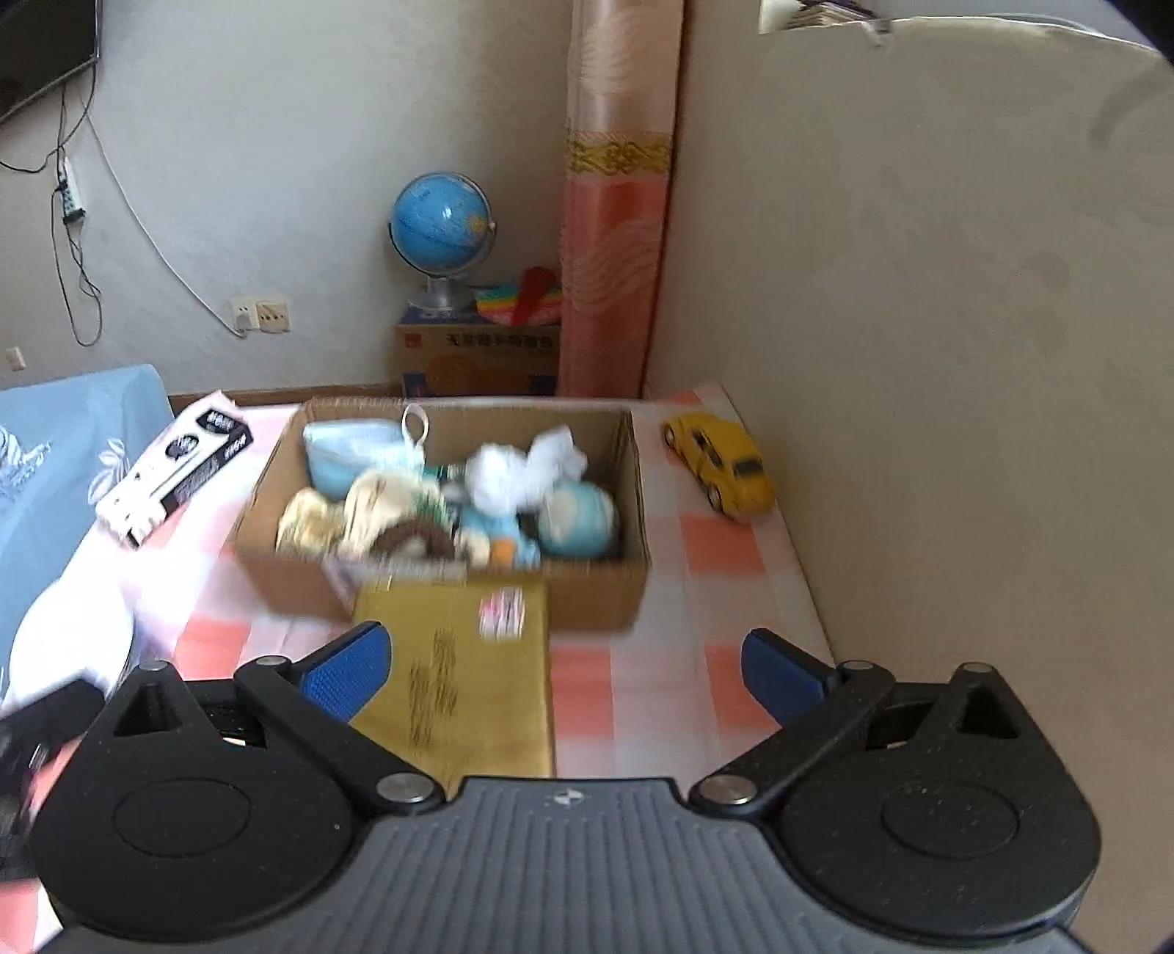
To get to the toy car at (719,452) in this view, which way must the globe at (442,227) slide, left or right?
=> right
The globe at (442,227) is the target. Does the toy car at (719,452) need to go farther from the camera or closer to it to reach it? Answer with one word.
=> farther
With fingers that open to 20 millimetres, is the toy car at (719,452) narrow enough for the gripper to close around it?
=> no
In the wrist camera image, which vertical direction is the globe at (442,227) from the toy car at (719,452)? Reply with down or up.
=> up
